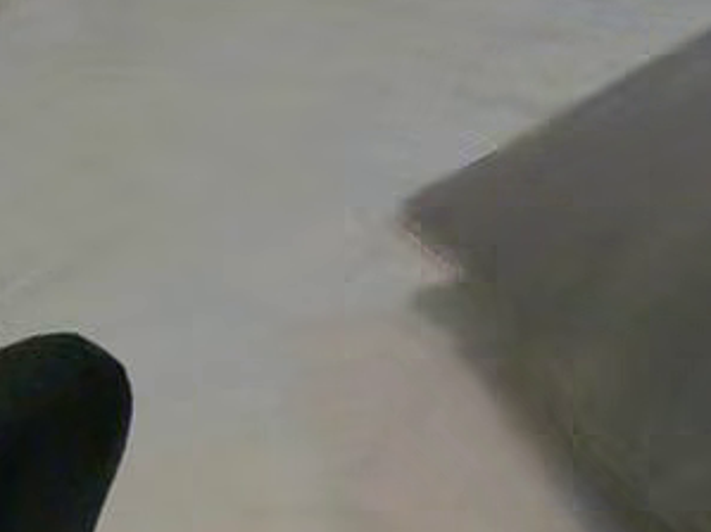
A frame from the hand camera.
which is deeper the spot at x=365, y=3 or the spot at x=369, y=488 spot at x=365, y=3
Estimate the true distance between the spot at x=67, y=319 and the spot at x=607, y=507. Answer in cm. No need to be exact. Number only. 27
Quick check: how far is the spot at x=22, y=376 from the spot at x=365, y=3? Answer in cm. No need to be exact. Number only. 68
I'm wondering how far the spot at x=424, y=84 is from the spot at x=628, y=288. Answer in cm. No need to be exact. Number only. 36
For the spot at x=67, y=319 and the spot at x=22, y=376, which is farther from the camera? spot at x=67, y=319
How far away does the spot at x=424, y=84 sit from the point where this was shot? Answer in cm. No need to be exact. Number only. 61
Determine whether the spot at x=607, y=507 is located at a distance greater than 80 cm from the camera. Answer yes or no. No
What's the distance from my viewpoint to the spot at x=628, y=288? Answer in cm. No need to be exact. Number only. 27
